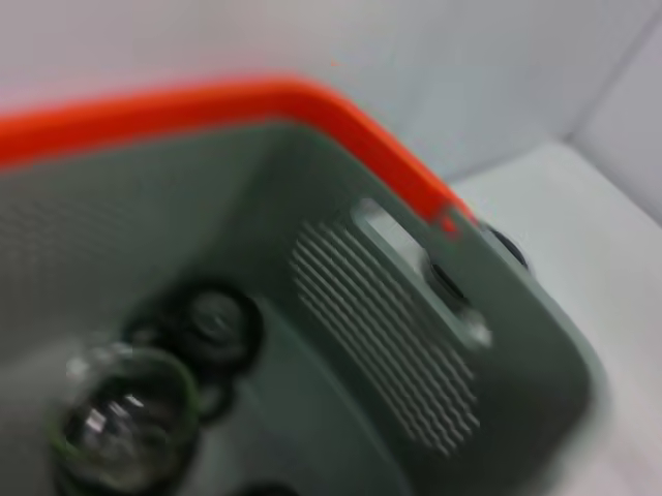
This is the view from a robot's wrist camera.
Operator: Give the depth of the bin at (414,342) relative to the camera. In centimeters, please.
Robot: approx. 40.2 centimeters
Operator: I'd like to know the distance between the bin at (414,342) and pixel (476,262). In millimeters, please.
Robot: approx. 80 millimeters
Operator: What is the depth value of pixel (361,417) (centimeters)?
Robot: approx. 46.2 centimeters
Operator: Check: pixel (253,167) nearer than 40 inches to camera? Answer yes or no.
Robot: yes
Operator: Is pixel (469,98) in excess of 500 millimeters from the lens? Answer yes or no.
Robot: yes
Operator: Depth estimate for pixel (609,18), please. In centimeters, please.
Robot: approx. 66.6 centimeters
